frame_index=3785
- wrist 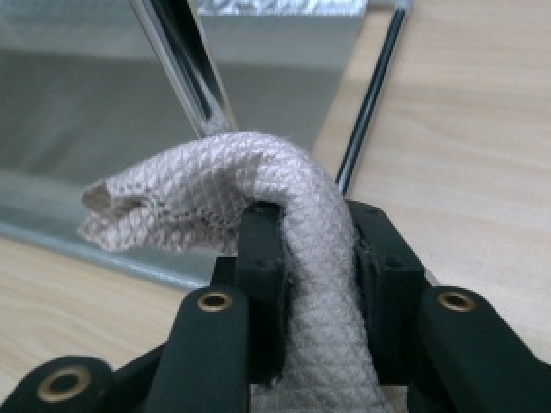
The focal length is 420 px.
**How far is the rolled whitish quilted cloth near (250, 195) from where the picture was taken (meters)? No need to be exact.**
0.11m

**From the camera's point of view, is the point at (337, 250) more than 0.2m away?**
Nope

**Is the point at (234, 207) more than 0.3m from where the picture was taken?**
Nope

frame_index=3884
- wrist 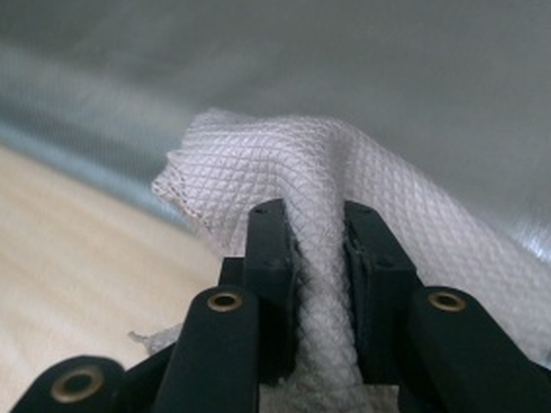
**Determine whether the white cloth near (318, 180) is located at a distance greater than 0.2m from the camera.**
Nope

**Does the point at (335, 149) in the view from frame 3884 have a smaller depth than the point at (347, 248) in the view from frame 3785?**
Nope

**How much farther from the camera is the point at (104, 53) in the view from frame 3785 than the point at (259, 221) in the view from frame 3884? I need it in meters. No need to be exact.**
0.28m

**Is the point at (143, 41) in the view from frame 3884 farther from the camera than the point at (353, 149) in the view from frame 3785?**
Nope

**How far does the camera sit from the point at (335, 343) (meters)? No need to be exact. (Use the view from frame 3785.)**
0.08m

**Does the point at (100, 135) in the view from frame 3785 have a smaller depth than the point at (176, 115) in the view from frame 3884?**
Nope

